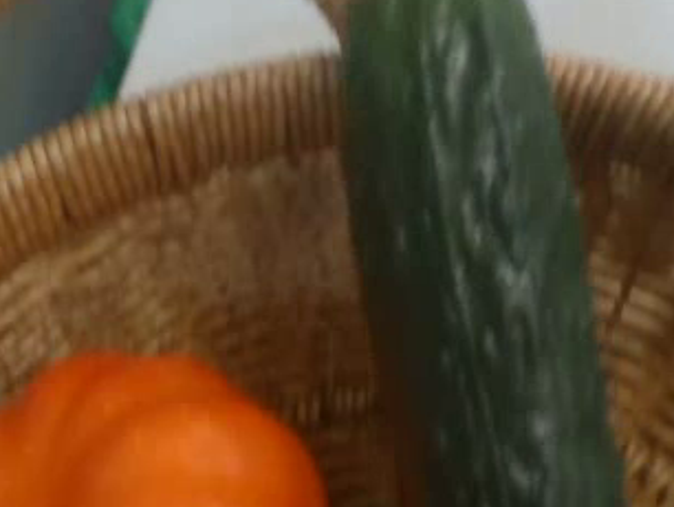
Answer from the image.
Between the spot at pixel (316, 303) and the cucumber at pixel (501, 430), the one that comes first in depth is the cucumber at pixel (501, 430).
